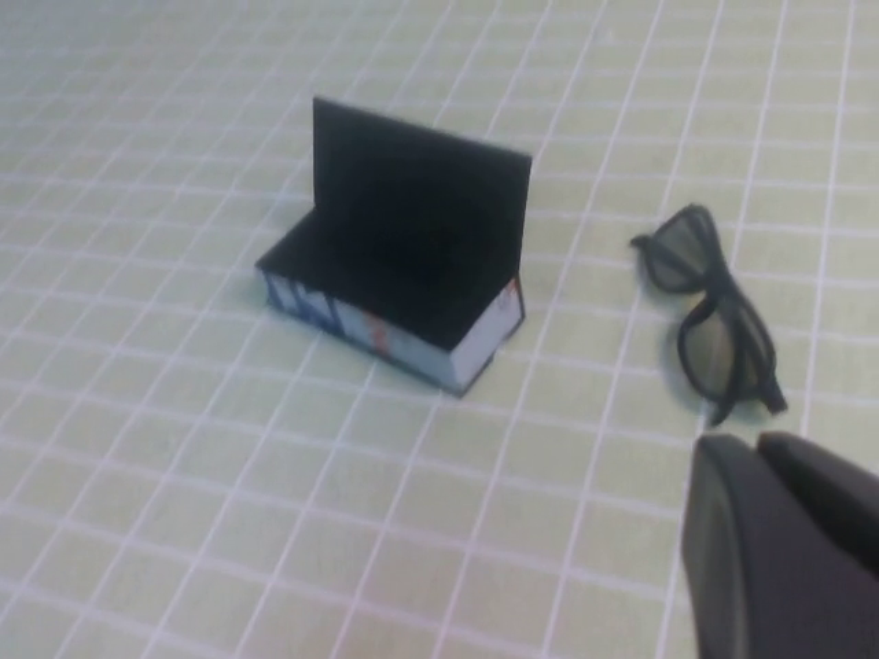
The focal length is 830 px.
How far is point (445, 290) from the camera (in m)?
0.483
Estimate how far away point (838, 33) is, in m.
0.610
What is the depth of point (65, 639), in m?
0.430
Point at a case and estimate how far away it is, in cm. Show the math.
Position in the image: (407, 240)
Edge pixels: (368, 352), (445, 133)
Size in the image = √((445 - 368)² + (352 - 133)²) = 232 px
Real size ≈ 13.9 cm
Depth = focal length · real size / size in the image = 830 · 13.9 / 232 = 49.7 cm
